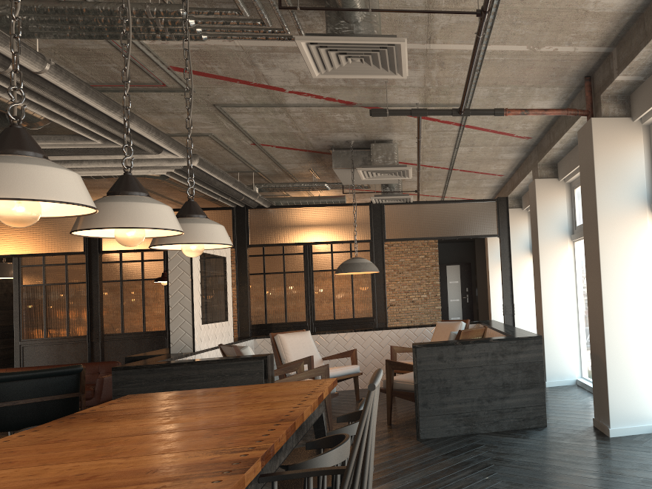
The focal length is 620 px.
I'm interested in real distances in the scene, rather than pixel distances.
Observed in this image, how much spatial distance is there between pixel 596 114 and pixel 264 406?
145 inches

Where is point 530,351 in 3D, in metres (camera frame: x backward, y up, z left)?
(-5.28, -0.96, -1.77)

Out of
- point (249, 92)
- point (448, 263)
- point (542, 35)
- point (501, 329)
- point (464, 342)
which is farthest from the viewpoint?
point (448, 263)

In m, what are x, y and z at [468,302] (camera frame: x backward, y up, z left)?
(-16.60, -1.58, -3.77)

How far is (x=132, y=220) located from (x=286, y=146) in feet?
17.6

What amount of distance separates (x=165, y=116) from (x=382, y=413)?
3657 mm

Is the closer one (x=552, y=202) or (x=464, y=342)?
(x=464, y=342)

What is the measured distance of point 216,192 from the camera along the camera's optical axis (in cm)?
879

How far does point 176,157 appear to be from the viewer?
664cm

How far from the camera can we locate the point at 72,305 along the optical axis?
448 inches

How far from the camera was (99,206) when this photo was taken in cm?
257

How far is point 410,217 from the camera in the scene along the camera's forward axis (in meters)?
9.73

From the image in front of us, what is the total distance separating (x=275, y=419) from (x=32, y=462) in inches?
30.0

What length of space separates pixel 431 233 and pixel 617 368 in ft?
17.3

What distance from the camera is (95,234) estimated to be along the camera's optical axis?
2.81 meters

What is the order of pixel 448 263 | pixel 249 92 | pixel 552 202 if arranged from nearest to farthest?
pixel 249 92, pixel 552 202, pixel 448 263

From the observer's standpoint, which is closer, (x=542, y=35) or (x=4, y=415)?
(x=542, y=35)

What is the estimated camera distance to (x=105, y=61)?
5294mm

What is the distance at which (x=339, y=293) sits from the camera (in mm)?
10841

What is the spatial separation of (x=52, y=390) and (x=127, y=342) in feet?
14.3

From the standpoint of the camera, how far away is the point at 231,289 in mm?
8225

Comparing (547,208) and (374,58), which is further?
(547,208)

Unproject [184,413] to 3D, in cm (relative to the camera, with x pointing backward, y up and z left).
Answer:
(-313, -77, 60)
